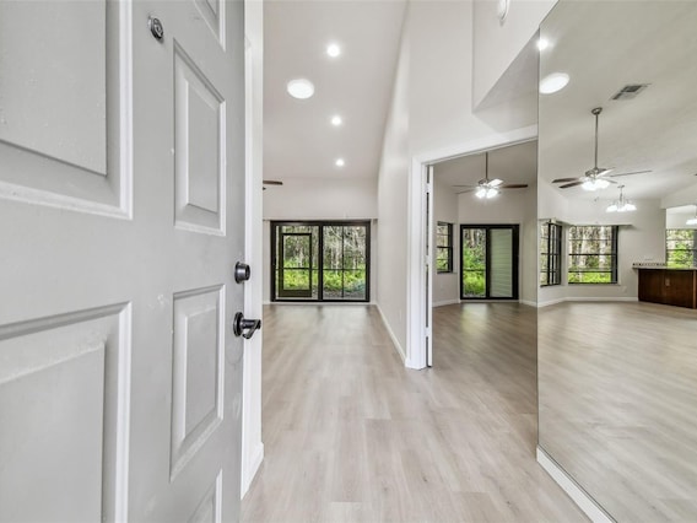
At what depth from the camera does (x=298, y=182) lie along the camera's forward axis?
7624 millimetres

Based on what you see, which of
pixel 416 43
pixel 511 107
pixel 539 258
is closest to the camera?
pixel 539 258

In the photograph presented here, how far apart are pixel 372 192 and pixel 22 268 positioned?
7533 mm

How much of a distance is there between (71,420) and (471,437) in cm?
214

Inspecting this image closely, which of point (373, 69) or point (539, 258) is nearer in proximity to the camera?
point (539, 258)

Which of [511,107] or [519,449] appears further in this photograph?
[511,107]

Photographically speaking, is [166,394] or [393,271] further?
[393,271]

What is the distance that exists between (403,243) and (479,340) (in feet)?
6.21

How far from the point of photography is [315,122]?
18.1ft

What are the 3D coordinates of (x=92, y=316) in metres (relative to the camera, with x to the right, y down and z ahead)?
(-0.34, 0.07, 0.40)

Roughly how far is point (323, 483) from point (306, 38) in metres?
4.37

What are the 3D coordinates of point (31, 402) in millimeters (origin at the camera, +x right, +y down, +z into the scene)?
(-341, 151, 323)

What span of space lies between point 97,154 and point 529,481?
2.14m

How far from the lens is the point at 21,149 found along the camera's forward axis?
31 centimetres

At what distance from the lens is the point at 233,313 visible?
2.85 ft

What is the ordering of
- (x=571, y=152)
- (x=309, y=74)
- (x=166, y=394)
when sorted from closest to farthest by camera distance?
(x=166, y=394), (x=571, y=152), (x=309, y=74)

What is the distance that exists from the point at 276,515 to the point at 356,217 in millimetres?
6604

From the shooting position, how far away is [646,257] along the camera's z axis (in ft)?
5.80

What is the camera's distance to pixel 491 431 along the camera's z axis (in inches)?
79.5

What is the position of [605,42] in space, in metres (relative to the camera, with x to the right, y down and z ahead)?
(1.25, -1.07, 1.52)

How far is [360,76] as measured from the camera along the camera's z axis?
14.6 ft

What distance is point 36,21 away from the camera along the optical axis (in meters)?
0.33

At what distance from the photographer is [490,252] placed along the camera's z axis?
327 inches
